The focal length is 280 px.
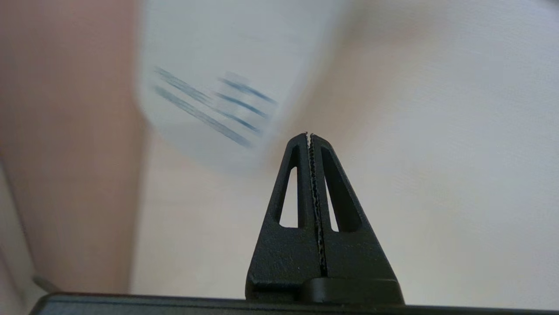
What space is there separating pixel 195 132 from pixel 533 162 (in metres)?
0.232

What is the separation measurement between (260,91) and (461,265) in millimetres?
195

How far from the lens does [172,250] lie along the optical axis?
341 mm

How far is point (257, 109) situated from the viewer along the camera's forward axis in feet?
0.667

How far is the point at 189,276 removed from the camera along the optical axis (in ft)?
1.166

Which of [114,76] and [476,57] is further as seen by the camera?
[114,76]

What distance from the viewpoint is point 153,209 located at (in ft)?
1.033

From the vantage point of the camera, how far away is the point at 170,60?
21.0 centimetres

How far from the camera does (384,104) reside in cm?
17.1

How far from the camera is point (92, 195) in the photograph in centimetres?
42.4

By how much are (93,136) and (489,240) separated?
424 millimetres

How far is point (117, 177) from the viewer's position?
14.79 inches

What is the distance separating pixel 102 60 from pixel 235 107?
0.593 ft

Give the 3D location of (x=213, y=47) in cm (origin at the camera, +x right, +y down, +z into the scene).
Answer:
(-4.6, -7.6, 19.1)

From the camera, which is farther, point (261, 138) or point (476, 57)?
point (261, 138)

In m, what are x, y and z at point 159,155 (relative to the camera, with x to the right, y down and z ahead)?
(-0.116, -0.003, 0.269)

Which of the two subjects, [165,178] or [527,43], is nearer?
[527,43]
